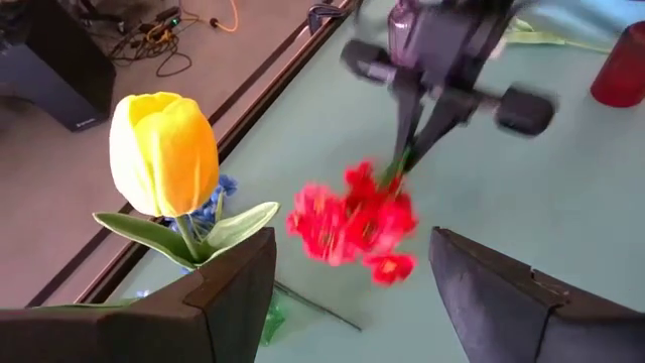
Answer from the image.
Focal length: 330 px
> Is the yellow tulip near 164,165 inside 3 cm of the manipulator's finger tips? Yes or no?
no
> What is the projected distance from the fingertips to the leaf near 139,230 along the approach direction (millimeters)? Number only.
44
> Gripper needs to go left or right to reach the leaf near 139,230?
left
